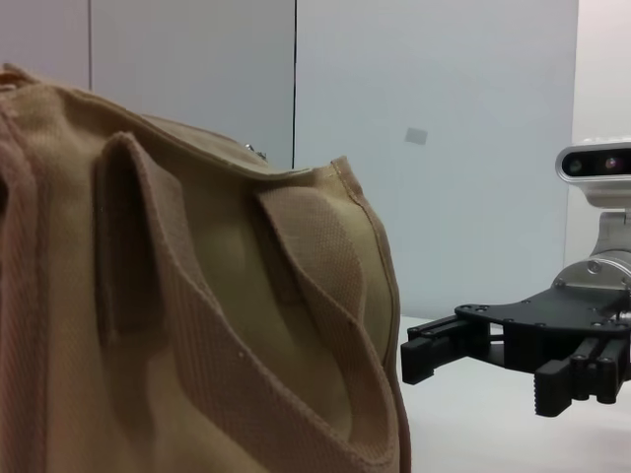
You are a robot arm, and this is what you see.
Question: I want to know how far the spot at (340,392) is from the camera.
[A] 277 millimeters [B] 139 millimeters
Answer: A

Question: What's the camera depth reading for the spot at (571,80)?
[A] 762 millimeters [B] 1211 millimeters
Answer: A

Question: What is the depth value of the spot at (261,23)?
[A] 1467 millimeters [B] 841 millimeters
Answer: B

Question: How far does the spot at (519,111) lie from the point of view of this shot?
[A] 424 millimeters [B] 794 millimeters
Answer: B

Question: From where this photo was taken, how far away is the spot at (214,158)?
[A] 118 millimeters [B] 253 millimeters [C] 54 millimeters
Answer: B

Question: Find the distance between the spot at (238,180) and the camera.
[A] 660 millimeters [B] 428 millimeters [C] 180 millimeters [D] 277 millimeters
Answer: D

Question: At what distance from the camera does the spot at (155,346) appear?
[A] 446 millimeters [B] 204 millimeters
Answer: B

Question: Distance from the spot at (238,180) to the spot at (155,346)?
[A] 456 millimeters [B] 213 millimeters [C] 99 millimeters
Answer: C

